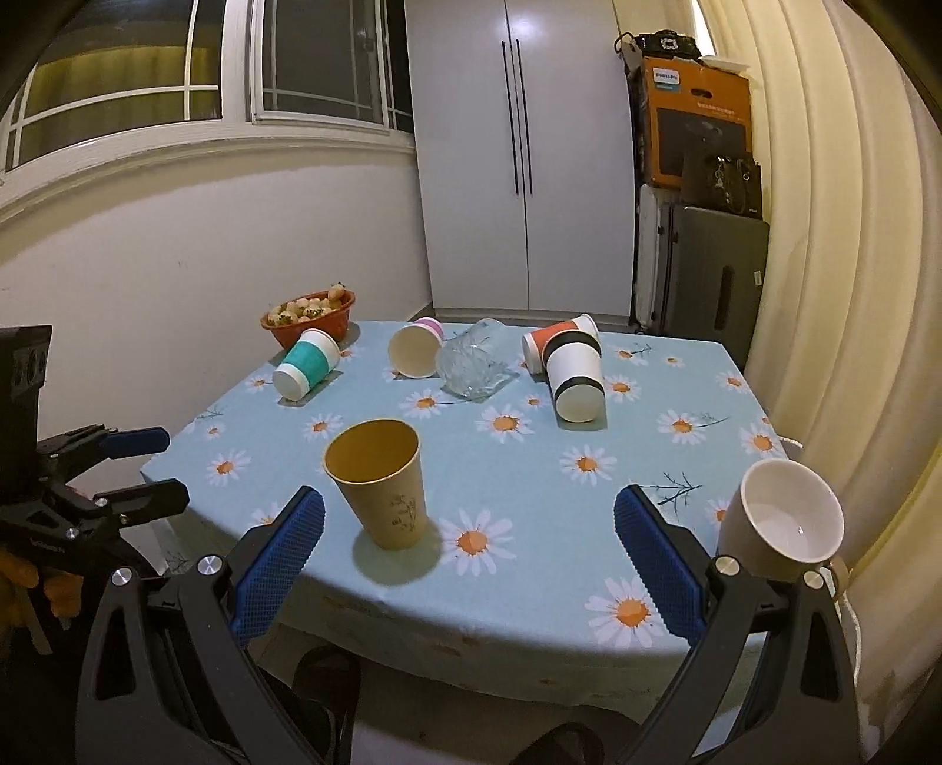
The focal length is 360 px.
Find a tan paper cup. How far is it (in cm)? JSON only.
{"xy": [413, 346], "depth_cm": 47.7}
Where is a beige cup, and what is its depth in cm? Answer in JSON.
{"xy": [374, 466], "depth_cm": 27.6}
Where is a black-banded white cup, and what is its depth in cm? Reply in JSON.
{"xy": [570, 354], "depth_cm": 38.7}
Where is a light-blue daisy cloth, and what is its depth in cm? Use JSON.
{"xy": [521, 596], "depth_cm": 22.1}
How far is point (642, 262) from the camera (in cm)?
139.3
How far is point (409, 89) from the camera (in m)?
1.317
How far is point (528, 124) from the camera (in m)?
1.249
